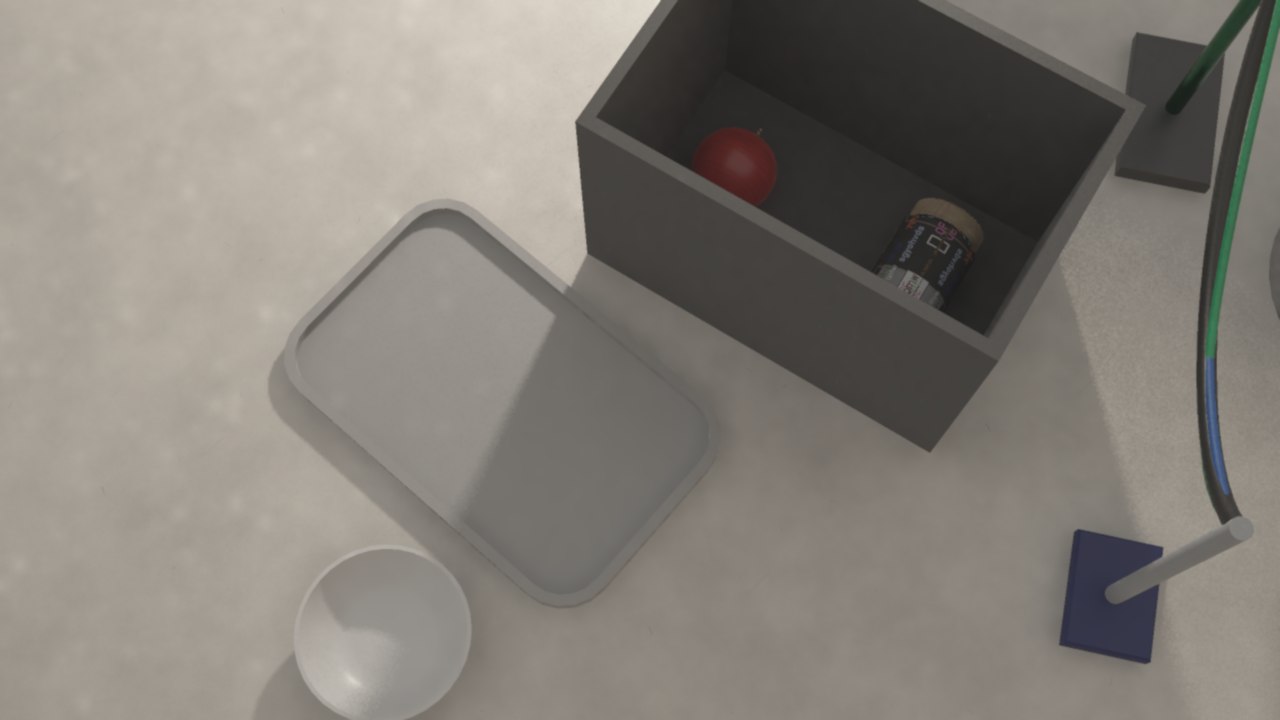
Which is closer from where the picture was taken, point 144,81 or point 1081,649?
point 1081,649

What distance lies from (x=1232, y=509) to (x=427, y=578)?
533 millimetres

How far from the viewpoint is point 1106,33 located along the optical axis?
3.931 feet

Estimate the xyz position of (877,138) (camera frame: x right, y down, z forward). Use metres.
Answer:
(0.183, -0.171, 1.141)

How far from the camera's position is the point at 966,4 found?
120.6 centimetres

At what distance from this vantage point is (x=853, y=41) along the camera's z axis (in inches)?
41.01

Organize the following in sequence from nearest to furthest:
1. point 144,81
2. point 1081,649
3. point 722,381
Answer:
point 1081,649 < point 722,381 < point 144,81

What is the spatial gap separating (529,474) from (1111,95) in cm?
47.8

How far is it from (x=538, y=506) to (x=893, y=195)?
36.7 centimetres

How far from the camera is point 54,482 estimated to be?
3.554ft

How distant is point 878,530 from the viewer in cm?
107.2

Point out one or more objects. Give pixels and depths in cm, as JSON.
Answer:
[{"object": "bowl", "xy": [382, 633], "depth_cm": 104.5}]

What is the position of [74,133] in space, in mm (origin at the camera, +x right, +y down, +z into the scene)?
(-448, -179, 1171)

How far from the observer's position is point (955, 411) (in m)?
0.99

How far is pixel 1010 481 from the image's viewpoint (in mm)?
1083

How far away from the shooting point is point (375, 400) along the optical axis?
1.10 metres

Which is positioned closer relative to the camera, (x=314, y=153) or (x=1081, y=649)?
(x=1081, y=649)

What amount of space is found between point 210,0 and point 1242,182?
80.2cm
